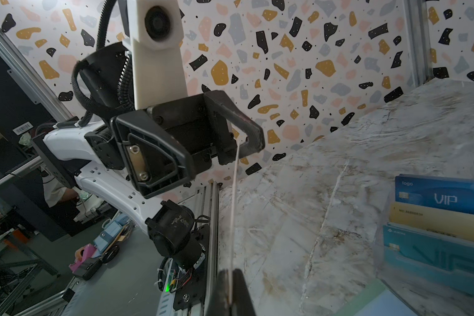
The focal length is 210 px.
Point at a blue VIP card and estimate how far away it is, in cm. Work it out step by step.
Location: (467, 196)
Edges: (442, 208), (448, 178)
Apparent span = √((448 − 442)² + (208 − 178)²) = 31 px
Physical span ≈ 3.9 cm
Depth = focal length × physical span ÷ apparent span = 210 × 3.9 ÷ 31 = 26.4 cm
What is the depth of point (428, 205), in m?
0.283
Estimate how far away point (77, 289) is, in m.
0.662
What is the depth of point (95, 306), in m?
0.550
